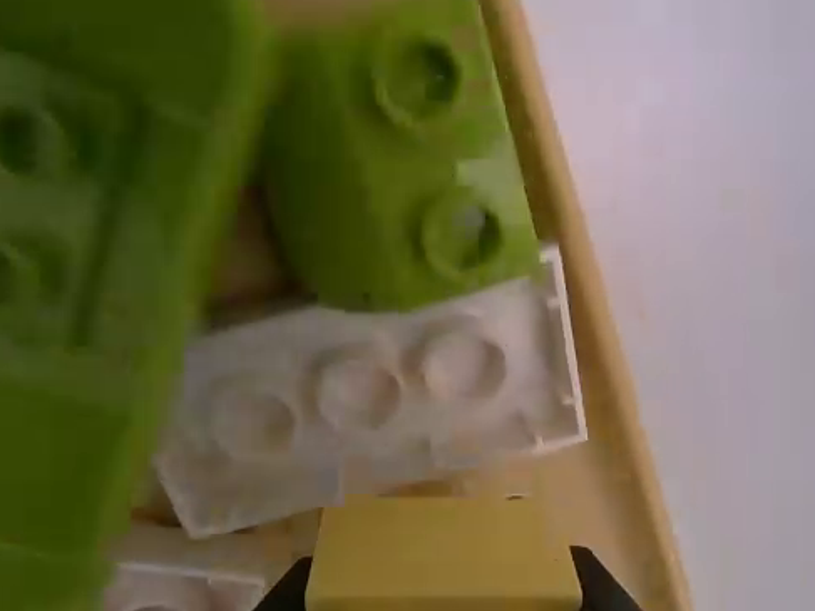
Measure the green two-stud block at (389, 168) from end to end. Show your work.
Real size ≈ 3.1 cm
Endpoints: (348, 16), (426, 304)
Apparent size = sqrt((426 - 348)^2 + (304 - 16)^2) = 298 px
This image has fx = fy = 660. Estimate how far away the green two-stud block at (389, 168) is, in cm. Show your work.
Depth = focal length * real size / apparent size = 660 * 3.1 / 298 = 6.9 cm
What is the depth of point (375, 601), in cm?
7.4
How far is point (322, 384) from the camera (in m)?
0.097
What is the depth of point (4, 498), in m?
0.071
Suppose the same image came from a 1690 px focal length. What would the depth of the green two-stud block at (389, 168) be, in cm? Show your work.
Depth = focal length * real size / apparent size = 1690 * 3.1 / 298 = 17.6 cm
